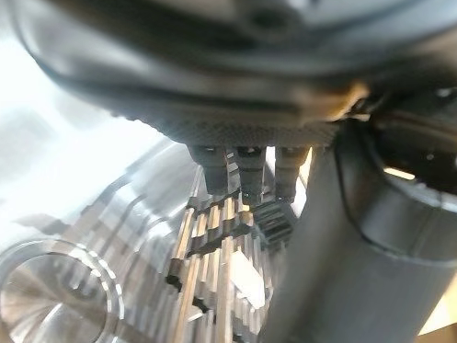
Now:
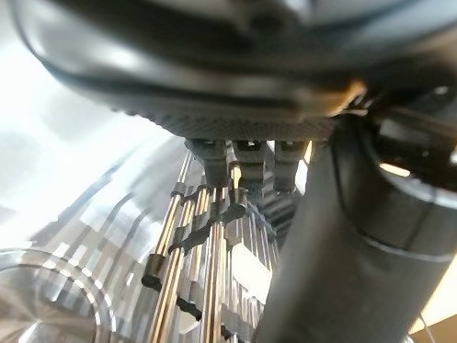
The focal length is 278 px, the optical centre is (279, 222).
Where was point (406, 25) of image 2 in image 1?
on the gripper
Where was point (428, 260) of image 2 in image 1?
on the gripper
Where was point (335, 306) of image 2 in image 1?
on the gripper
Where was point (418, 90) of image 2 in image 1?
on the gripper
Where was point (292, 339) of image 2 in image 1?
on the gripper
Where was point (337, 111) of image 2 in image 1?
on the gripper
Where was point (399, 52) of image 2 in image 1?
on the gripper
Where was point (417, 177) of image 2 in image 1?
on the gripper
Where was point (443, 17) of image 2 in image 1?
on the gripper
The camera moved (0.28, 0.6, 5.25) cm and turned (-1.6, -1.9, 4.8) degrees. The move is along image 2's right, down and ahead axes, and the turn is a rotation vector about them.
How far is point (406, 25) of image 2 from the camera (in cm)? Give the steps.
Same point in image 1: it moves with the camera, so can't triangulate
Depth ≈ 4.5 cm
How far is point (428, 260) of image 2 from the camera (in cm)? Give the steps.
Same point in image 1: it moves with the camera, so can't triangulate
Depth ≈ 5.4 cm
